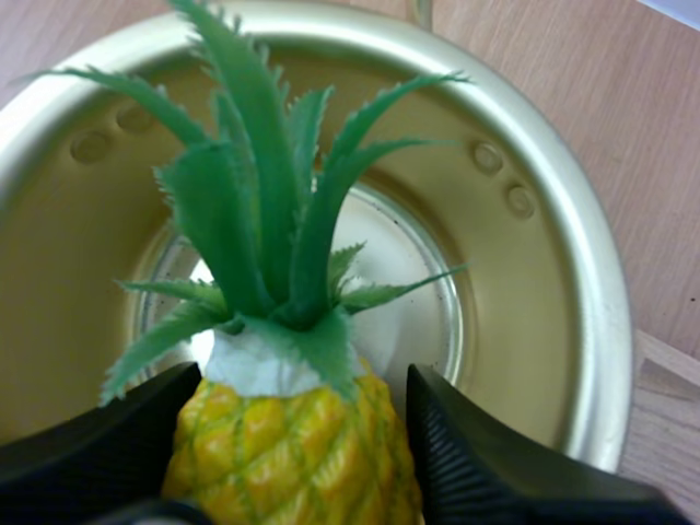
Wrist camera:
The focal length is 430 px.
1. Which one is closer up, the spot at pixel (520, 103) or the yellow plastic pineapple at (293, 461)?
the yellow plastic pineapple at (293, 461)
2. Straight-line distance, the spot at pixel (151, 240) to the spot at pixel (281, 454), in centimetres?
~10.6 centimetres
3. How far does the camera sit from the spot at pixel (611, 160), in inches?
~7.2 inches
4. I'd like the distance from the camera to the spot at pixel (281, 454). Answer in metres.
~0.077 metres
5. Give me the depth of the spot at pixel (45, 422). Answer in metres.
~0.113 metres
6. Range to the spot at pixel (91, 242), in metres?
~0.130 metres
